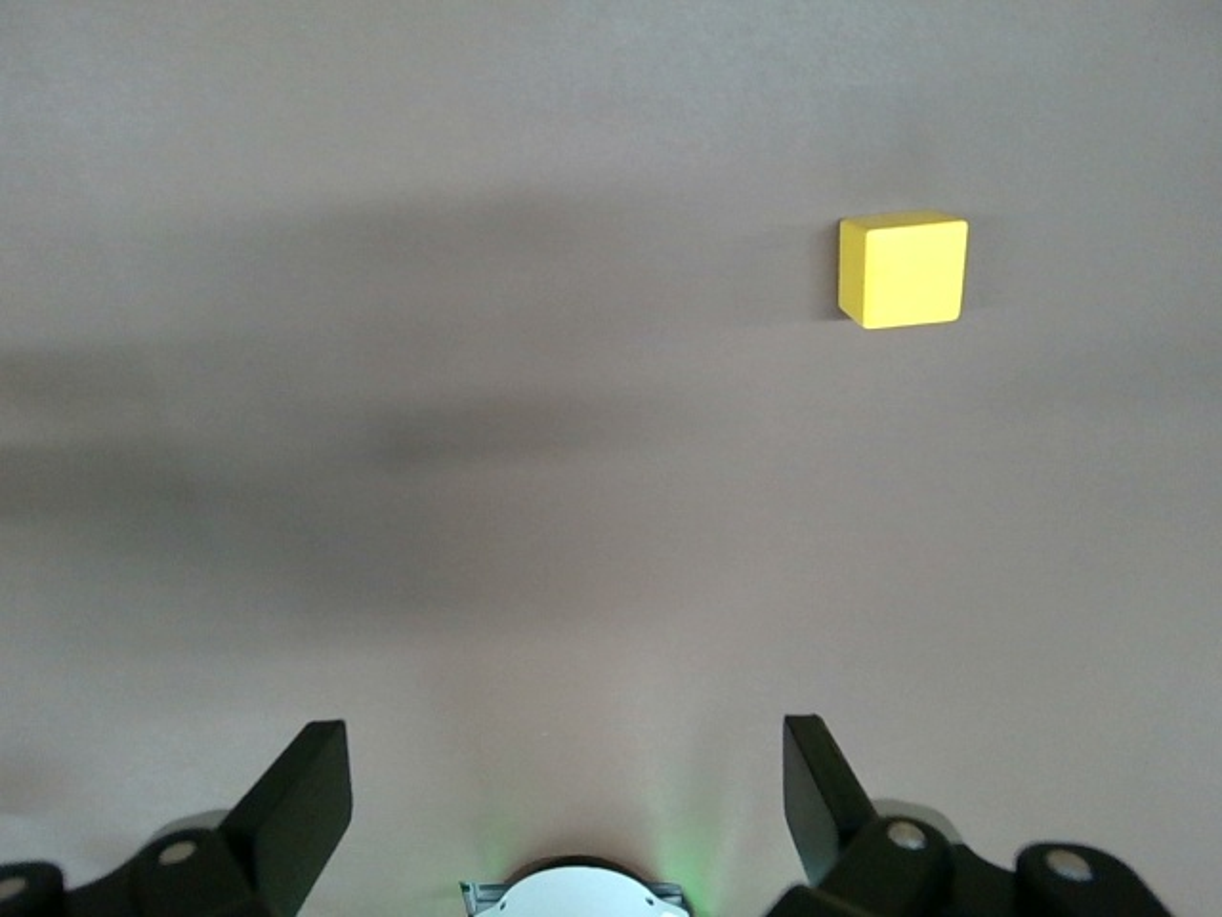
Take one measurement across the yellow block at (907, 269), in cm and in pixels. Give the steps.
Real span ≈ 6.0 cm
Opposite edges: (841, 269), (963, 269)
Span in the image = 963 − 841 = 122 px
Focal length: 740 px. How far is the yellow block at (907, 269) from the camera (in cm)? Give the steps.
Distance from the camera = focal length × real span ÷ span in the image = 740 × 6.0 ÷ 122 = 36.4 cm
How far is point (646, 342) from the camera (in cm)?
43.0
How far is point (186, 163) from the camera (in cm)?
38.8
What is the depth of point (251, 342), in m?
0.430
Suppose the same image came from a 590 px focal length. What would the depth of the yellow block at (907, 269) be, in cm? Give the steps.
Distance from the camera = focal length × real span ÷ span in the image = 590 × 6.0 ÷ 122 = 29.0 cm
